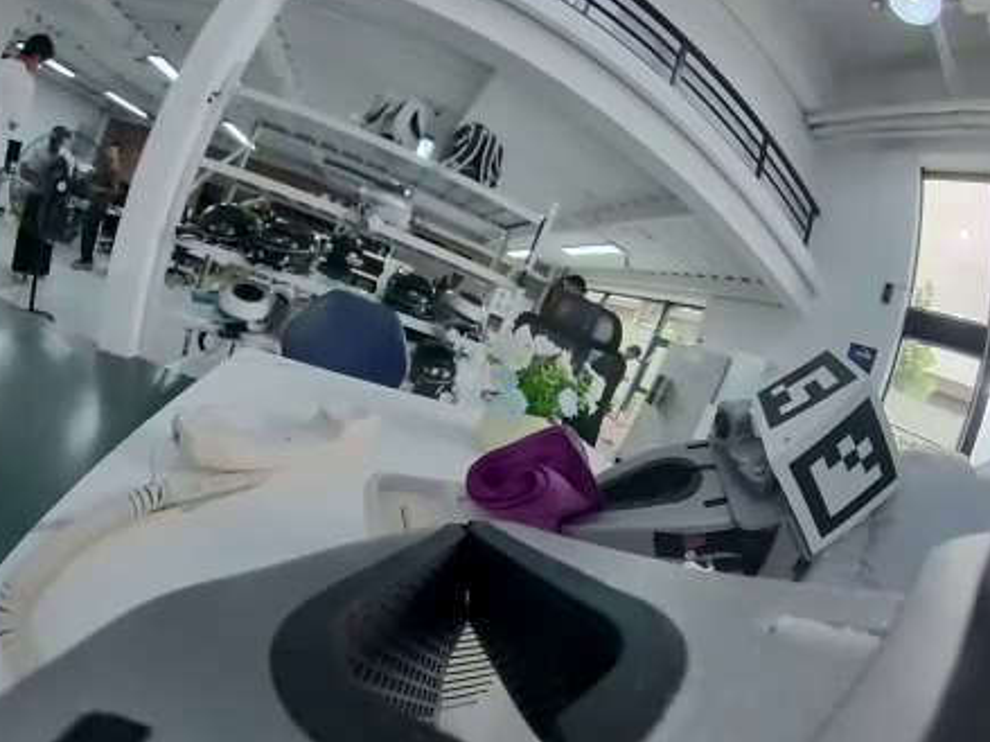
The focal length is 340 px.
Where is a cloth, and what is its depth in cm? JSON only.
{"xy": [535, 474], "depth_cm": 19.5}
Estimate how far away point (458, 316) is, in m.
2.010
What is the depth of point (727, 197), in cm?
206.9
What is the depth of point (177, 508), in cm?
17.9
